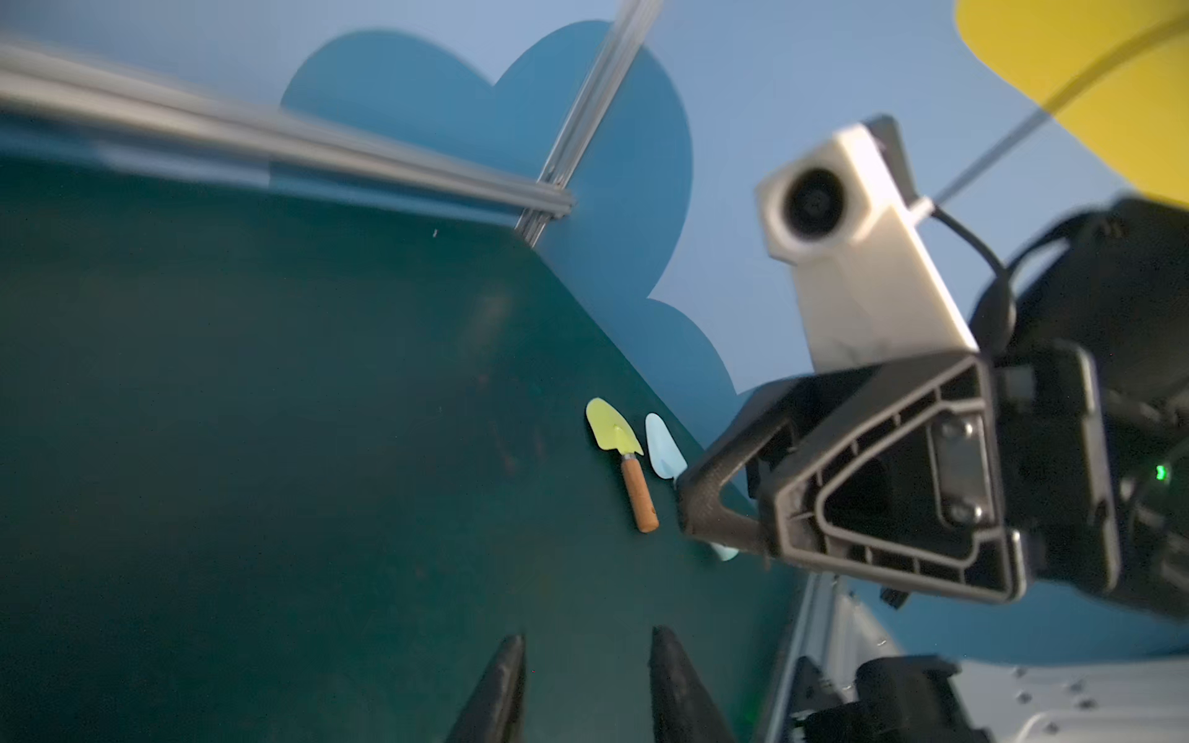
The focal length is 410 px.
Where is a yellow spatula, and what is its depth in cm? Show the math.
Location: (613, 431)
Opposite edges: (596, 397), (658, 525)
Span in pixels = √((658 - 596)² + (525 - 397)²) = 142 px
Real span ≈ 17.7 cm
Depth = focal length · real span / span in pixels = 410 · 17.7 / 142 = 51.1 cm
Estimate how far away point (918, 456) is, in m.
0.123
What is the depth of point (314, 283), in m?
0.409
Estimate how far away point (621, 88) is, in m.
0.640
